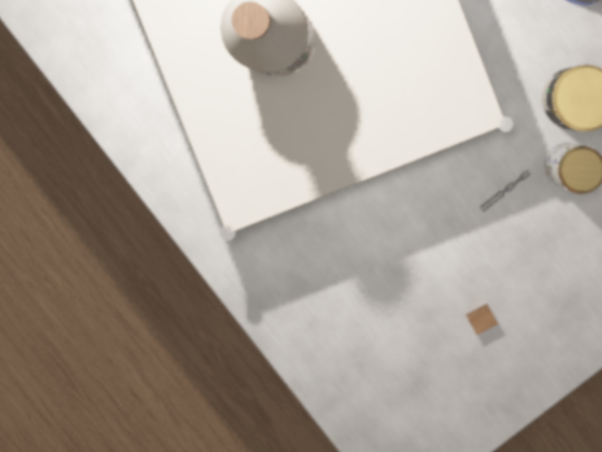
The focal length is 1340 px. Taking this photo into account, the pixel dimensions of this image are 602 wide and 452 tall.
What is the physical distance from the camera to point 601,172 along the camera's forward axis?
1.427 metres

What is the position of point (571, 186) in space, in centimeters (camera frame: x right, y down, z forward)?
(29.3, -4.3, 143.0)

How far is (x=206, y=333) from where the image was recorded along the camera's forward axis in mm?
2381

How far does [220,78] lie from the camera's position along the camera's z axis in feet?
4.529

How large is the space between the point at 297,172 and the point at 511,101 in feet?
1.045

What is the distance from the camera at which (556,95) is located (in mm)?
1447

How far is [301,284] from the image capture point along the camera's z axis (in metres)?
1.592

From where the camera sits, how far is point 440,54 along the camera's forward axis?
1.365 meters

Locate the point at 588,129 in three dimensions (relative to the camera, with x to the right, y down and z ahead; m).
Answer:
(0.316, -0.106, 1.449)

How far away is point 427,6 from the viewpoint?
4.466 feet

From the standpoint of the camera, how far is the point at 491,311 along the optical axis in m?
1.551
